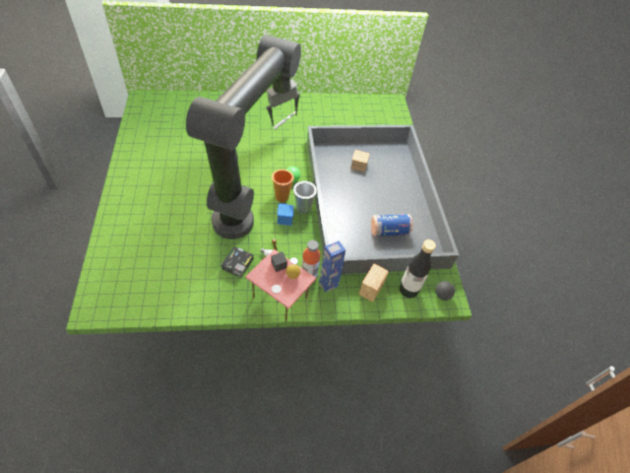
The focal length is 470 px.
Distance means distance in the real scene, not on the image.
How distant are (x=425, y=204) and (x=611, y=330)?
1189mm

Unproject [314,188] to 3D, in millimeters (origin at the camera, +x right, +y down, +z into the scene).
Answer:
(-2, -155, 1517)

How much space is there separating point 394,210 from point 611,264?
56.40 inches

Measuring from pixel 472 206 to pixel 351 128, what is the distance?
106.2 cm

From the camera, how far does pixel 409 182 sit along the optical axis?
5.531ft

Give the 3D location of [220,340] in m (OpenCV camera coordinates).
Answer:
(-0.388, 0.429, 1.933)

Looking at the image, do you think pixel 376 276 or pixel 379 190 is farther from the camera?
pixel 379 190

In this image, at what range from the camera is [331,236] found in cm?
151.0

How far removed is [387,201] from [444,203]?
98.1 centimetres

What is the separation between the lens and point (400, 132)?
1.78 metres

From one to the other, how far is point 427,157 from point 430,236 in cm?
128.1

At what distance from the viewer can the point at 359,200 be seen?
1.61 m

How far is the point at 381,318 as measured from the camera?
4.424ft

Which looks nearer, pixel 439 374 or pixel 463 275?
pixel 439 374

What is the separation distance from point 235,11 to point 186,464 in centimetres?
161.1

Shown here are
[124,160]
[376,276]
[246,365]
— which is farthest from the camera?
[246,365]

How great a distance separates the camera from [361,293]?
1377 mm

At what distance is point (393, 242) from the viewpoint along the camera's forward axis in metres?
1.51

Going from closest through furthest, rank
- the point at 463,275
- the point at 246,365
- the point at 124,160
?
the point at 124,160
the point at 246,365
the point at 463,275

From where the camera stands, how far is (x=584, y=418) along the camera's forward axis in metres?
1.47

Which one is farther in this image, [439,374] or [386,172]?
[439,374]

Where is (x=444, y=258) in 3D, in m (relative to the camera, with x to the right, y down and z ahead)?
(0.393, 0.067, 1.422)

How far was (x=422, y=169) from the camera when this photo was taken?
1.66 m
